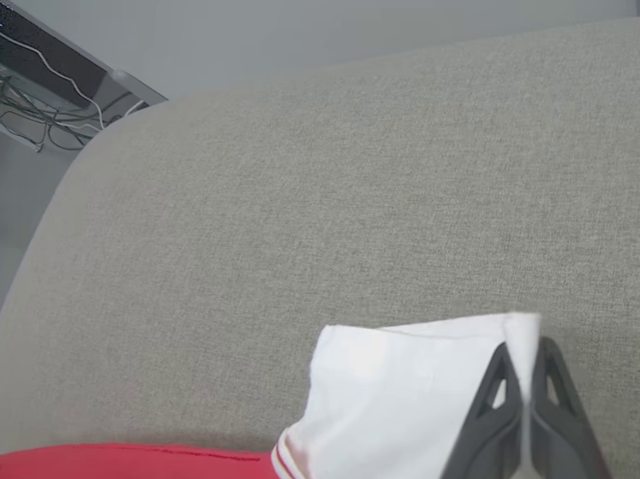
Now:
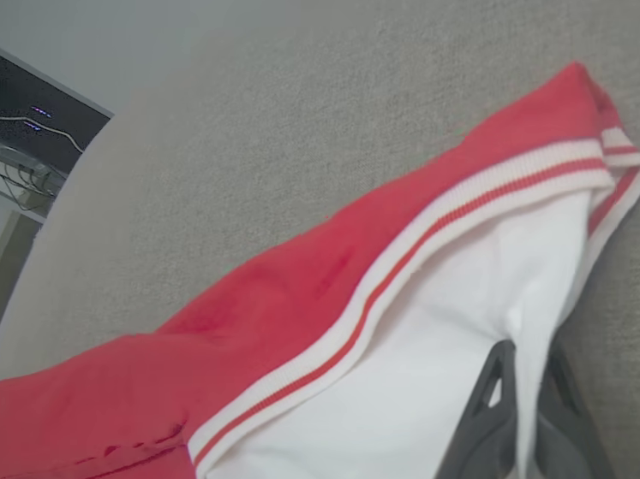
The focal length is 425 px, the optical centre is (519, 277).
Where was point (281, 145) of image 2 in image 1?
hidden
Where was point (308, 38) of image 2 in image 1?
[405, 279]
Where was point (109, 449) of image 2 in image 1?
out of view
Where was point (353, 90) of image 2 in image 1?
hidden
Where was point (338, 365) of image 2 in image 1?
out of view
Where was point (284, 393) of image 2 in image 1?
out of view
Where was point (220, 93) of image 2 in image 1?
[280, 274]
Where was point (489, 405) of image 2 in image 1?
on the gripper
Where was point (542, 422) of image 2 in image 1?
on the gripper
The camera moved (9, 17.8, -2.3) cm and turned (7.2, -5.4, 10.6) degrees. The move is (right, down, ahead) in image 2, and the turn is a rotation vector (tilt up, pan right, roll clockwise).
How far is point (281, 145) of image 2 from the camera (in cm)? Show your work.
In image 1: hidden, so can't triangulate
Depth ≈ 21.0 cm
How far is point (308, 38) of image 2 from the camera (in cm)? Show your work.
In image 1: (405, 279)
Lens distortion: small
With the camera's turn undone = (405, 279) rotated by (-7.2, 5.4, -10.6) degrees = (453, 349)
Parallax in y = 349 - 38 = 311 px
Pixels from centre = 349 - 277 = 72 px
Depth = (focal length × move down - pixels from centre × move ahead) / parallax = (425 × 17.8 - 72 × (-2.3)) / 311 = (7565 - (-165.6)) / 311 = 7730.6 / 311 = 24.9 cm
